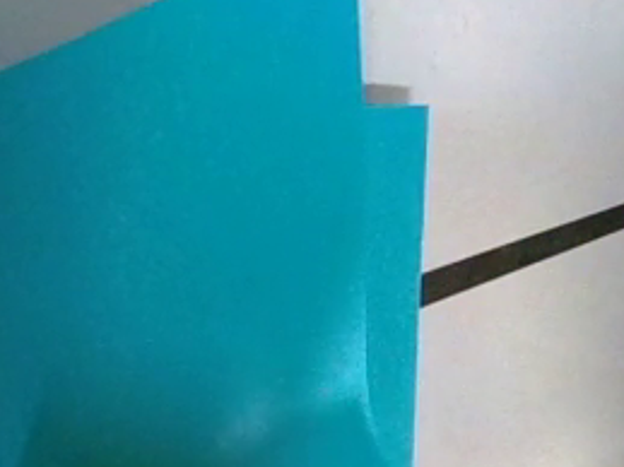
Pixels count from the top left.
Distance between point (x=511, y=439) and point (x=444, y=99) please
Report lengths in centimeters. 5.0cm
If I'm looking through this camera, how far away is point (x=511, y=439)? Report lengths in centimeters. 13.3cm
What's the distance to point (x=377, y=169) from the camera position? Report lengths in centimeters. 10.1cm
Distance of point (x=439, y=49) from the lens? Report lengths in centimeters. 11.1cm
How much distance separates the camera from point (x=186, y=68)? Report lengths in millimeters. 77mm
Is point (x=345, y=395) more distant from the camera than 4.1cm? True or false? true
